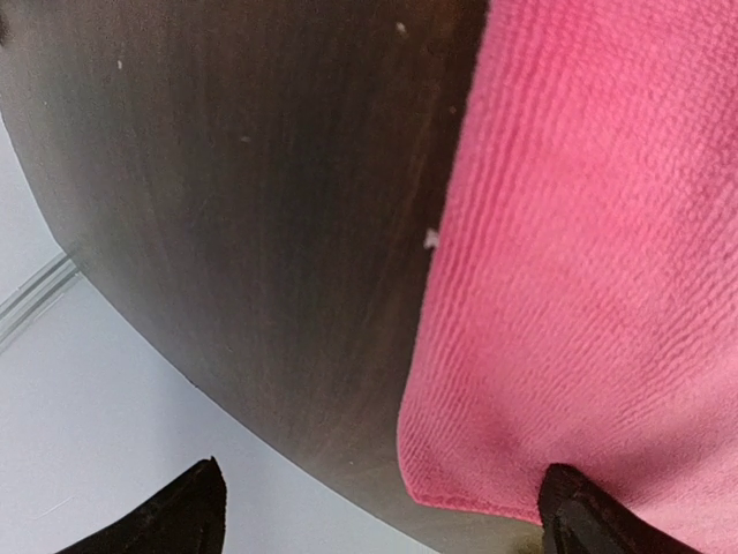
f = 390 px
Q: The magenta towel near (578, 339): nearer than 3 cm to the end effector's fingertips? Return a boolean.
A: False
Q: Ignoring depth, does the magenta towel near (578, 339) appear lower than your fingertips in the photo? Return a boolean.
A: False
